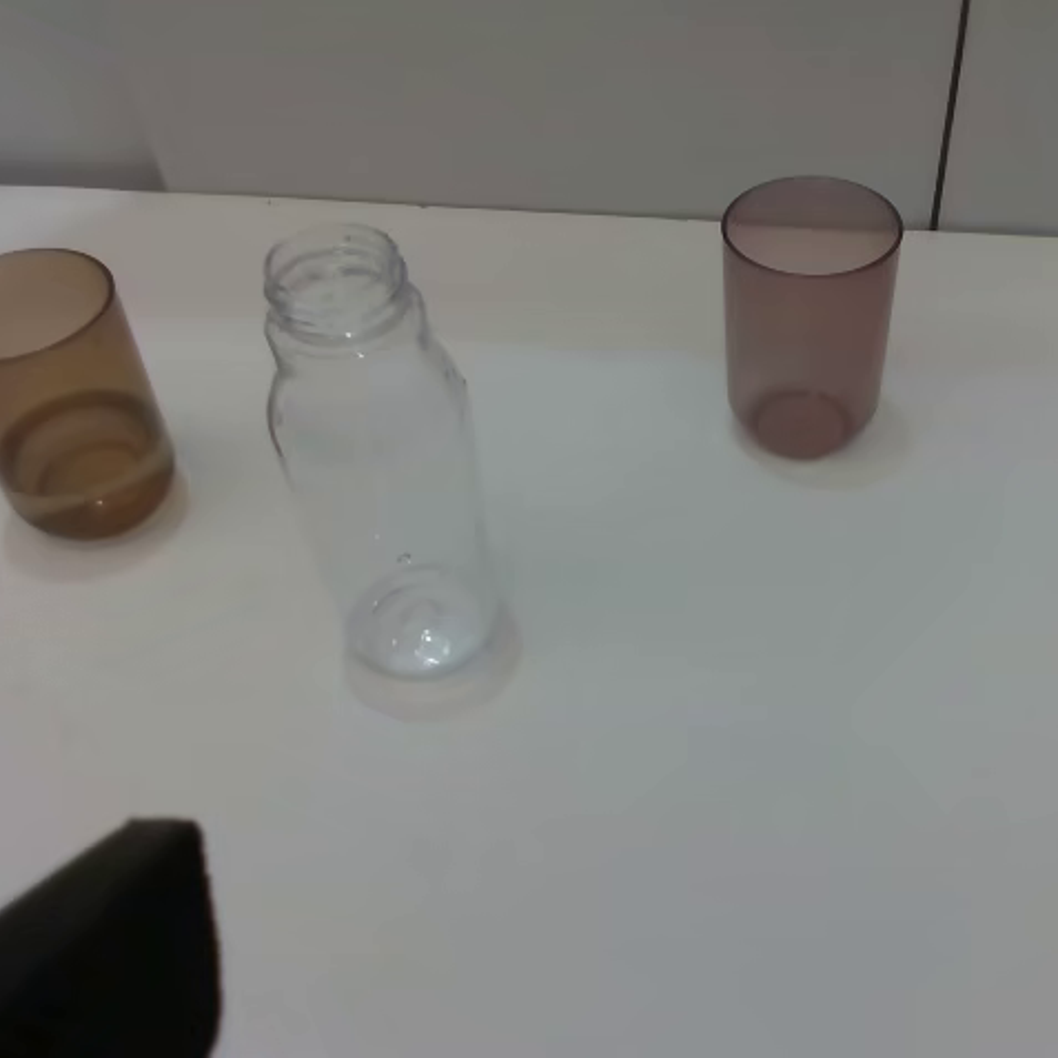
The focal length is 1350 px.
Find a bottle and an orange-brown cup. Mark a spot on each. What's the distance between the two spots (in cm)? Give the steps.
Bottle: pixel (389, 462), depth: about 40.7 cm
Orange-brown cup: pixel (65, 395), depth: about 47.8 cm
Gap across the image: about 13.1 cm
Depth gap = 47.8 - 40.7 = 7.1 cm
Distance = sqrt(gap across the image^2 + depth gap^2) = sqrt(13.1^2 + 7.1^2) = 14.9 cm
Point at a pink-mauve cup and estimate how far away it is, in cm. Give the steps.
Pixel: (810, 318)
Edge pixels: (812, 176), (812, 458)
Size in pixels = 458 - 176 = 282 px
Physical size: about 11.1 cm
Depth = focal length * physical size / size in pixels = 1350 * 11.1 / 282 = 53.1 cm
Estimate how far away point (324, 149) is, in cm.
68.8
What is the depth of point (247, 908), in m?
0.42
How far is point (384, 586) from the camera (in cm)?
44.8
